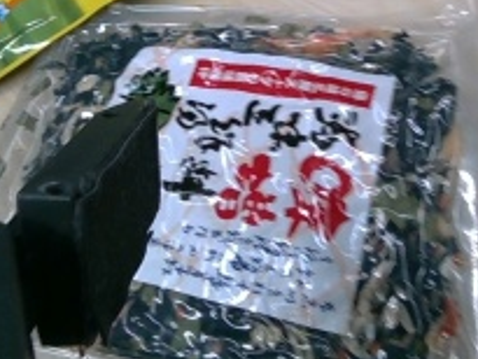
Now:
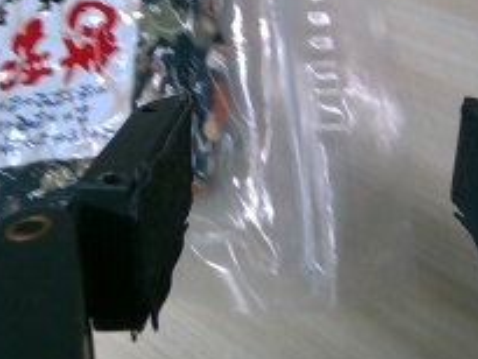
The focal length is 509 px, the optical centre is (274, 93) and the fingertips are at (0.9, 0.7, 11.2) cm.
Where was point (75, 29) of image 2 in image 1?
[307, 183]
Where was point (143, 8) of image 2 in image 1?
[378, 185]
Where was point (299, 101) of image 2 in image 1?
out of view
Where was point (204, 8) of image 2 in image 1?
[439, 205]
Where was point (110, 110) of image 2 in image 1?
[334, 284]
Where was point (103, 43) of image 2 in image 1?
[334, 208]
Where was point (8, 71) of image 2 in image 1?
[228, 199]
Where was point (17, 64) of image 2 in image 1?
[239, 195]
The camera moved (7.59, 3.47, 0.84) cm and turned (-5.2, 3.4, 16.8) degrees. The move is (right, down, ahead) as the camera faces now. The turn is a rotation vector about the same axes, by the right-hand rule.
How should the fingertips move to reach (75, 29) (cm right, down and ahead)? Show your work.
In image 1: (307, 183)
Lens distortion: small
With the camera's turn undone = (307, 183) rotated by (5.2, -3.4, -16.8) degrees = (295, 128)
Parallax in x = 295 - 75 = 220 px
Pixels from centre = 295 - 274 = 21 px
Depth = (focal length * move right - pixels from centre * move ahead) / parallax = (509 * 7.59 - 21 * 0.84) / 220 = (3863.31 - 17.64) / 220 = 3845.67 / 220 = 17.5 cm
Right of the camera = (x - centre x) * depth / focal length = (75 - 274) * 17.5 / 509 = -6.8 cm
Down from the camera = (y - centre y) * depth / focal length = (29 - 93) * 17.5 / 509 = -2.2 cm
From the fingertips = (right, down, depth) - fingertips = (-6.8, -2.2, 17.5) - (0.9, 0.7, 11.2) = (-7.7, -2.9, 6.3) cm
Between the fingers? no
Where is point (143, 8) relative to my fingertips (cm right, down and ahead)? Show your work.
In image 1: (378, 185)
Lens distortion: small
With the camera's turn undone = (378, 185) rotated by (5.2, -3.4, -16.8) degrees = (361, 109)
Parallax in x = 361 - 143 = 218 px
Pixels from centre = 361 - 274 = 87 px
Depth = (focal length * move right - pixels from centre * move ahead) / parallax = (509 * 7.59 - 87 * 0.84) / 218 = (3863.31 - 73.08) / 218 = 3790.23 / 218 = 17.4 cm
Right of the camera = (x - centre x) * depth / focal length = (143 - 274) * 17.4 / 509 = -4.5 cm
Down from the camera = (y - centre y) * depth / focal length = (8 - 93) * 17.4 / 509 = -2.9 cm
From the fingertips = (right, down, depth) - fingertips = (-4.5, -2.9, 17.4) - (0.9, 0.7, 11.2) = (-5.4, -3.6, 6.2) cm
Between the fingers? no
